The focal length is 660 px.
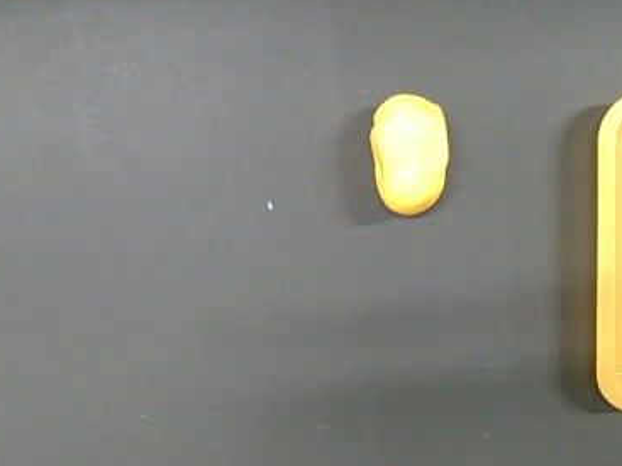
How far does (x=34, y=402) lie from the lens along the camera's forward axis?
560 mm

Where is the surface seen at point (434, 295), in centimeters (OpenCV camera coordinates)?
(10.4, 5.5, 57.9)

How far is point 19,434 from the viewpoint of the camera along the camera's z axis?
0.56 m

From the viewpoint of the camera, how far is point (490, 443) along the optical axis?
1.955 ft

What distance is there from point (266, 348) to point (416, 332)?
0.13 meters

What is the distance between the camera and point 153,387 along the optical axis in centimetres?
56.7

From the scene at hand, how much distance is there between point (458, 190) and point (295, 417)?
241 millimetres

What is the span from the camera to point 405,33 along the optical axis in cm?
55.7

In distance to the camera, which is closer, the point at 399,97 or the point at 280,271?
the point at 399,97

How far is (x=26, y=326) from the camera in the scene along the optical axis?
0.55 meters

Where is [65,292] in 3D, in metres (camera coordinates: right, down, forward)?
(-0.215, 0.052, 0.553)

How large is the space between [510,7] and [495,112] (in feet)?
0.27

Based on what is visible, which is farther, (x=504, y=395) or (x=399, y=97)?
(x=504, y=395)

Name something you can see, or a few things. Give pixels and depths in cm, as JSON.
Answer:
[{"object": "potato", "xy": [410, 156], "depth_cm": 51.6}]

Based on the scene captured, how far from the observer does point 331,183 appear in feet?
1.85

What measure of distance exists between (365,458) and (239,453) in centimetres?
11.3

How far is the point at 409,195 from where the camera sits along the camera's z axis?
52.4 centimetres
